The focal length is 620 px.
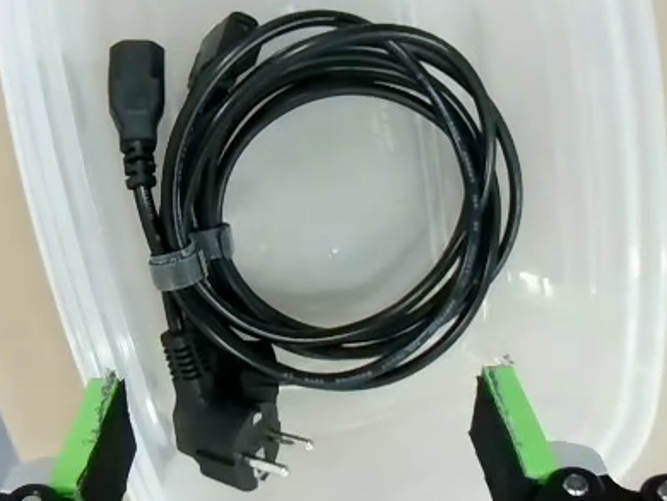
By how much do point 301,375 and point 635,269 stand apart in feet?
0.47

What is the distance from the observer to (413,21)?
0.28 m

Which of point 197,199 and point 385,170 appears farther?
point 385,170

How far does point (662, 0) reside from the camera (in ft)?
1.10

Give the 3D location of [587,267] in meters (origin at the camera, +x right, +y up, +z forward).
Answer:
(0.111, -0.008, 0.255)

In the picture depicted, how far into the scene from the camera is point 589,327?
26.0 centimetres

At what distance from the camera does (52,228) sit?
0.15 meters

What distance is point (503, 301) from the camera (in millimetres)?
318

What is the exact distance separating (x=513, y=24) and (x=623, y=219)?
3.91 inches

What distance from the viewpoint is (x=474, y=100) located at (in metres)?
0.26

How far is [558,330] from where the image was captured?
28.1 centimetres

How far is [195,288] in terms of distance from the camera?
0.746 feet

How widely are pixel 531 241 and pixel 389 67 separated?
11.3cm

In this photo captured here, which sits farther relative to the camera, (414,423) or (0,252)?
(414,423)

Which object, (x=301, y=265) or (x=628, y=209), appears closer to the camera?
(x=628, y=209)

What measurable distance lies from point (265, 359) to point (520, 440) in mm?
147

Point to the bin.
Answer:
(633, 135)

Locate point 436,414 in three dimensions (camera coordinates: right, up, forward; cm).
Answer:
(6.1, -9.6, 35.2)

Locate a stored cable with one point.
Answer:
[324,204]
